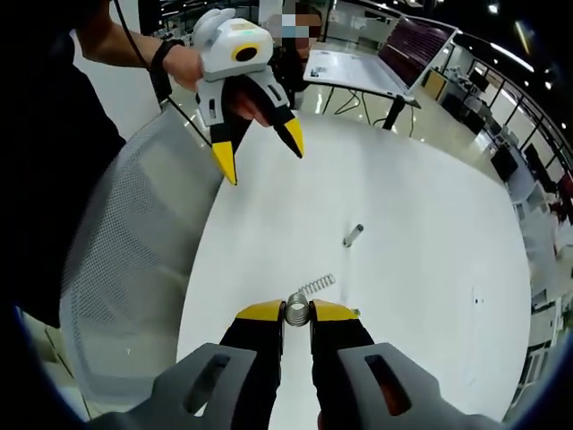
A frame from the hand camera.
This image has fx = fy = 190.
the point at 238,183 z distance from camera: 0.341 m
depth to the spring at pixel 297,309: 0.112 m
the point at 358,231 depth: 0.247 m
